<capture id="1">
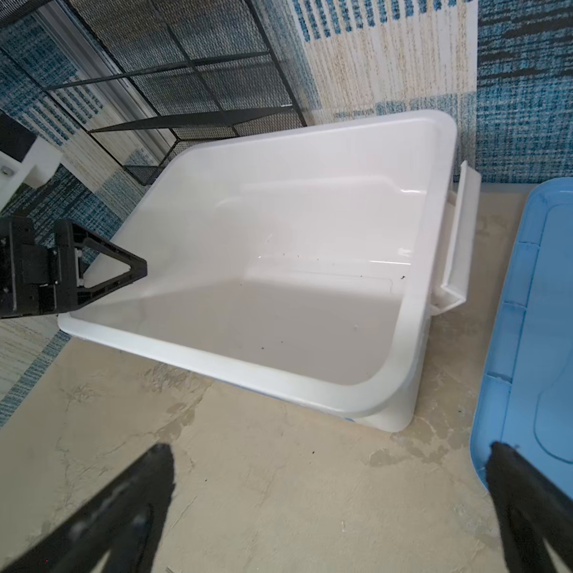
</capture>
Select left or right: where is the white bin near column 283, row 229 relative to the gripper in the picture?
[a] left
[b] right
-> [a]
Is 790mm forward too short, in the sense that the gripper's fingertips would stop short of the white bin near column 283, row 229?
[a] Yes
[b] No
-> [b]
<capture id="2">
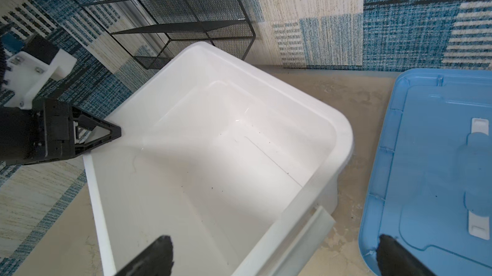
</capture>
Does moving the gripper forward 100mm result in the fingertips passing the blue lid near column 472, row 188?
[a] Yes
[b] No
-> [b]
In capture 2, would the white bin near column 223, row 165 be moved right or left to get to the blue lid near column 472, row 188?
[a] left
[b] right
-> [b]
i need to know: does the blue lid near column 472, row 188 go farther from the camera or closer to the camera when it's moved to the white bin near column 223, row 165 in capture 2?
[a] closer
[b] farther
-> [b]
